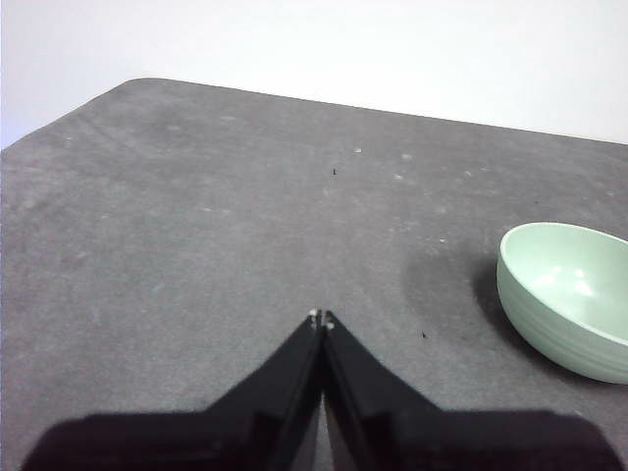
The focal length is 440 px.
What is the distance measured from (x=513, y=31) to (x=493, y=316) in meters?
0.543

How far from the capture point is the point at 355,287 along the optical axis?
0.351m

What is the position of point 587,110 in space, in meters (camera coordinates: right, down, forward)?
(0.446, -0.211, 0.750)

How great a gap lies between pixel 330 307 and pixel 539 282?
0.169m

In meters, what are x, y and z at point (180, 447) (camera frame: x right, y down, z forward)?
(-0.016, 0.025, 0.052)

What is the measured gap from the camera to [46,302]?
0.975 feet

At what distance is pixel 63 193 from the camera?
415 mm

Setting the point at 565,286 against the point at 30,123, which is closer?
the point at 565,286

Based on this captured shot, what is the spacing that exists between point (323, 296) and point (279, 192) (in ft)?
0.555

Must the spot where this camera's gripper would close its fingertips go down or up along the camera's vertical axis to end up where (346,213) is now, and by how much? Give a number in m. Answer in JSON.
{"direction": "up", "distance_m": 0.050}

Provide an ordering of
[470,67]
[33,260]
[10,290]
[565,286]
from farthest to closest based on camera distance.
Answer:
1. [470,67]
2. [565,286]
3. [33,260]
4. [10,290]

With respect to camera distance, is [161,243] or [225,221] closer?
[161,243]

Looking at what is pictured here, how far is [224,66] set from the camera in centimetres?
75.2

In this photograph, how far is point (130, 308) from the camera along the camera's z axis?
0.302 metres

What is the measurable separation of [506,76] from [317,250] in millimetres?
534

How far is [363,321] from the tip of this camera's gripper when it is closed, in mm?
191

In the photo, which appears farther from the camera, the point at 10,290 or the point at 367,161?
the point at 367,161

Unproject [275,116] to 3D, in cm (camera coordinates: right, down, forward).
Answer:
(-7.0, -18.3, 68.0)

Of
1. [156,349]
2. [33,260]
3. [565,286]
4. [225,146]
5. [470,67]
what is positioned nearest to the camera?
[156,349]

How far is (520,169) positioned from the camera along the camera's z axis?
61.6 centimetres

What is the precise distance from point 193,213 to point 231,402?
351 mm

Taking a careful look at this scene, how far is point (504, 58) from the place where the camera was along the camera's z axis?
2.348ft

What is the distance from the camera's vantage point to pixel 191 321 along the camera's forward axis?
0.299 m

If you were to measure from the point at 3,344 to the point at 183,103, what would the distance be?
0.489m

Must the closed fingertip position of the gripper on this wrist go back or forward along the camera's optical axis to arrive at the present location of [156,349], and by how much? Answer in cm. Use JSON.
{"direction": "forward", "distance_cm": 14.3}

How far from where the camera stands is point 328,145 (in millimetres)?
602

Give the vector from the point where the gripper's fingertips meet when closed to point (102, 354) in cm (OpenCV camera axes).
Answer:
(-13.0, 4.4, 13.5)
